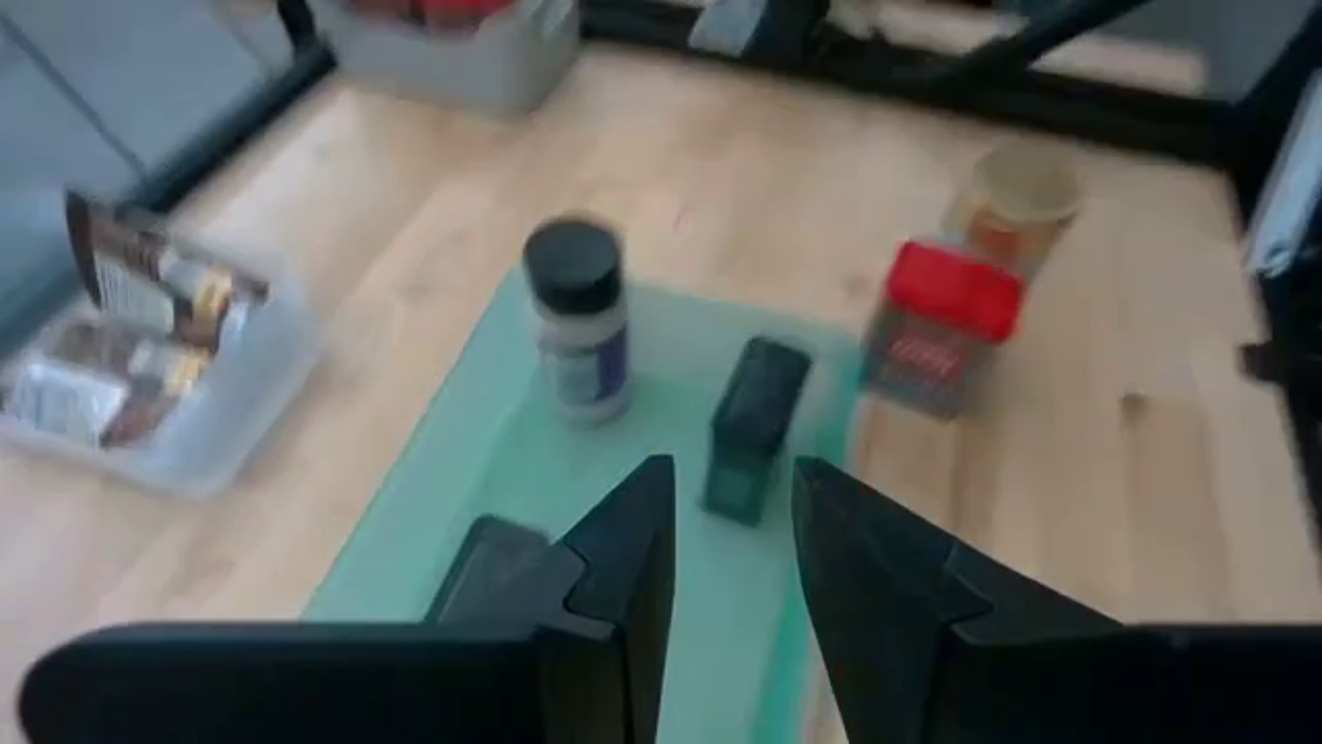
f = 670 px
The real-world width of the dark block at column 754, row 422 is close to 3.1 cm.
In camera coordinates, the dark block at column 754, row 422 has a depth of 28.2 cm.
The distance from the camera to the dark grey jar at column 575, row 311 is 29.6 cm.
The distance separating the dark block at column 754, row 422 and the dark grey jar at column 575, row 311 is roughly 9.2 cm.
